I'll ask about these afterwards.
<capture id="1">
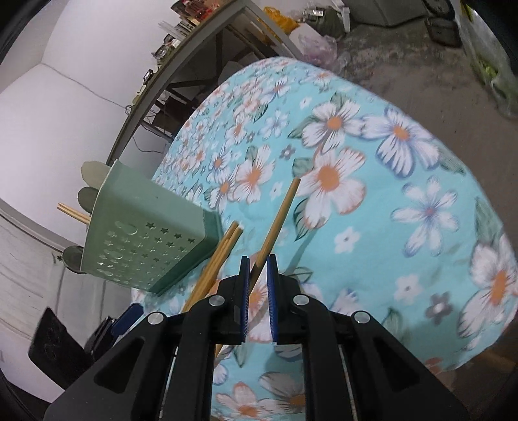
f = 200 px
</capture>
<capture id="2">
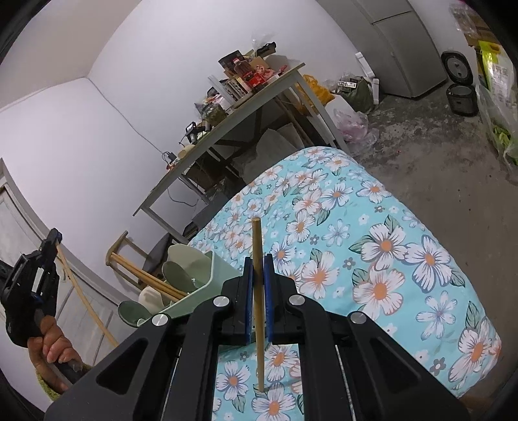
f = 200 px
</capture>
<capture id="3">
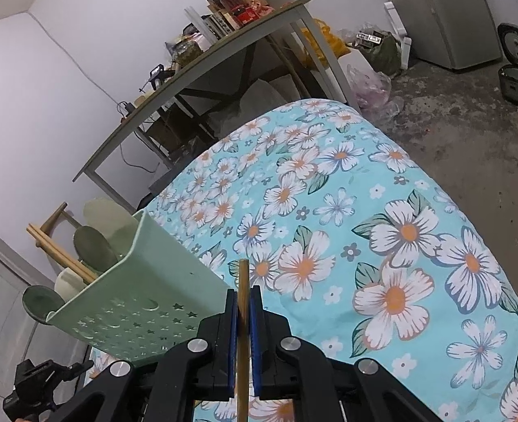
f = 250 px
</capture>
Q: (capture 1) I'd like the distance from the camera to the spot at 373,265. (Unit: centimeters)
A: 10.4
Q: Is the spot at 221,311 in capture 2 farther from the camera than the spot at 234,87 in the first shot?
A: No
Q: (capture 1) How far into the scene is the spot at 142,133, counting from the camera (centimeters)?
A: 186.7
